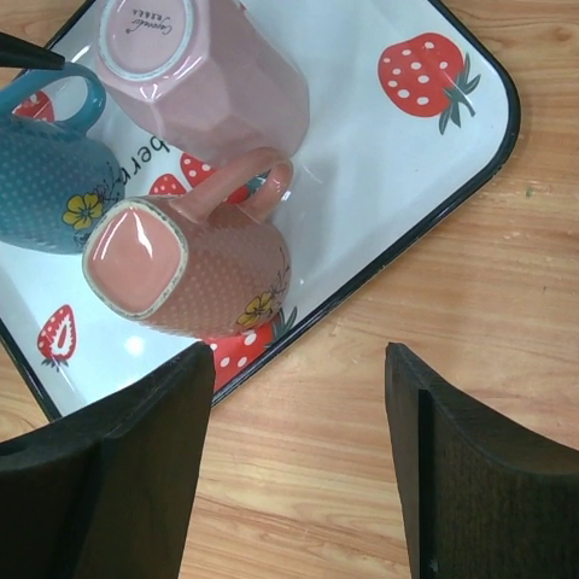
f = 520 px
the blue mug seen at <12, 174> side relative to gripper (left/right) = left
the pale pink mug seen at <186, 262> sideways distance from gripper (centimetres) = left by 5.1
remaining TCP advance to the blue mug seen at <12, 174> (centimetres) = 14.0
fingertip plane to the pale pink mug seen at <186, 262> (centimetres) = 7.1
